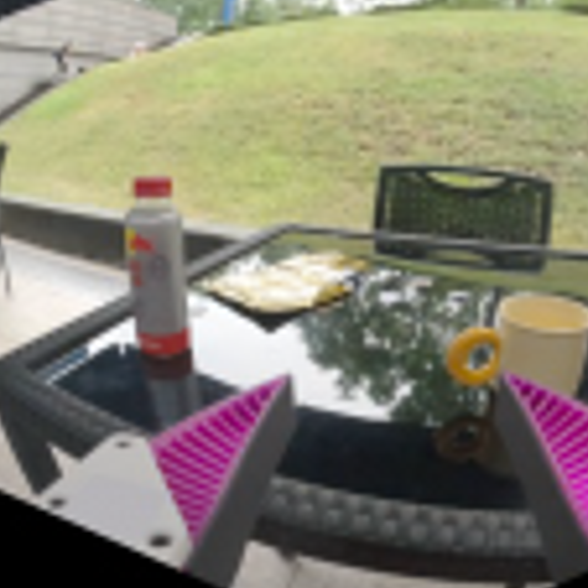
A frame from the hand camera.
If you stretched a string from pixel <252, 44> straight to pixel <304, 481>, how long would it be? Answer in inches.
221.5 inches
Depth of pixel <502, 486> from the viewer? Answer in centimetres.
27.3 centimetres
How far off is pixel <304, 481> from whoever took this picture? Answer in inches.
11.8 inches
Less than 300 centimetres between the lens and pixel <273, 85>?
no
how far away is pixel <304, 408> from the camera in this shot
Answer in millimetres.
384 millimetres
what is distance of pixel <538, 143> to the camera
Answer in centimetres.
312.5 centimetres
